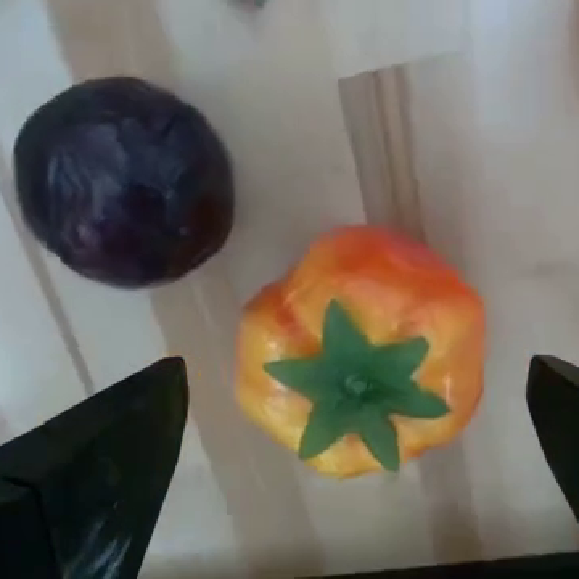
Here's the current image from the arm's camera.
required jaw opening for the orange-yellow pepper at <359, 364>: 7.0 cm
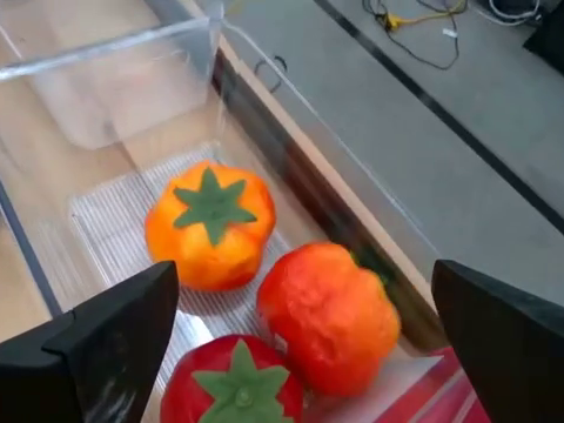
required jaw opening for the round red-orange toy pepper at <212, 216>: 6.6 cm
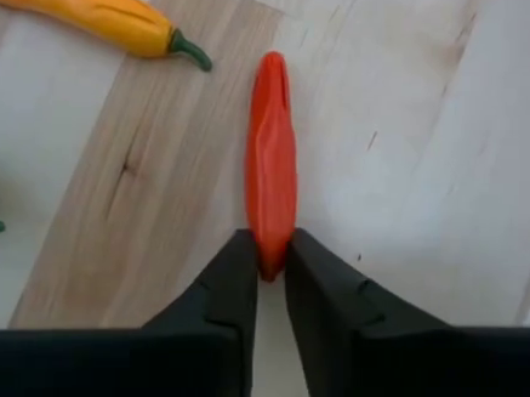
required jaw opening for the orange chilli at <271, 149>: 1.2 cm
